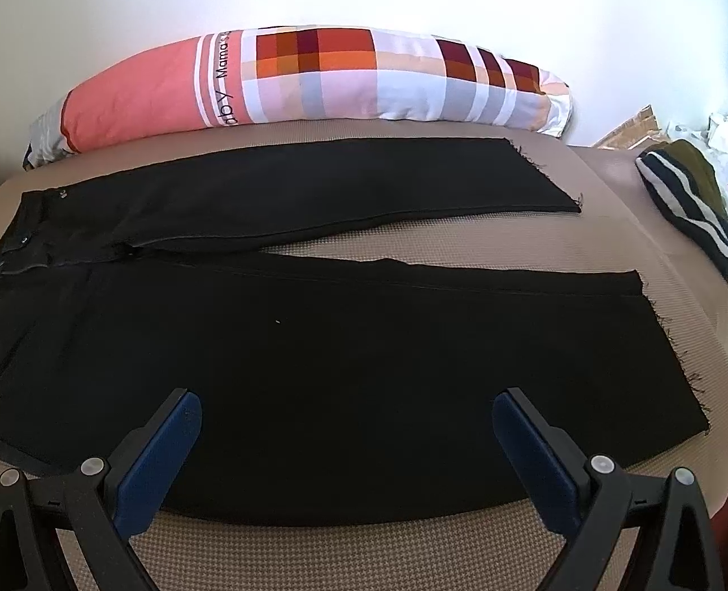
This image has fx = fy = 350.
How much is the distance from the spot at (379, 213) to the spot at (606, 179), in m? Reply in plain English.
0.467 m or so.
How much is the distance from the spot at (338, 550) to the spot at (151, 143), in m? Reply in plain English.
0.592 m or so.
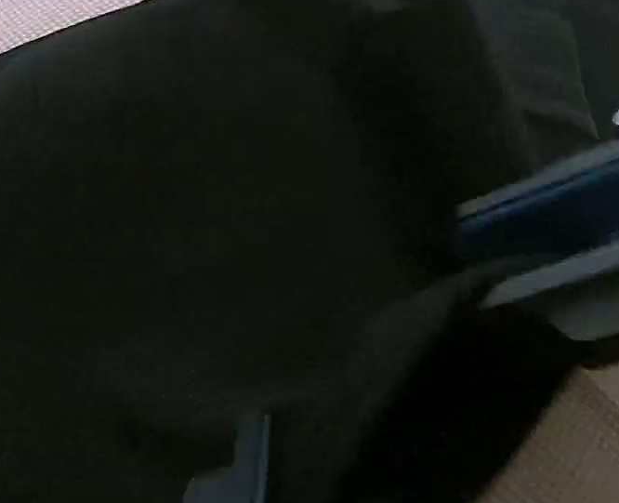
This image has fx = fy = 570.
How much is the distance from the spot at (233, 365) to the spot at (33, 314), in m? Reply in plain English.
0.052 m or so.
How much is the distance from the spot at (544, 178) to the spot at (454, 20), in m? Reply in plain English.
0.084 m or so.
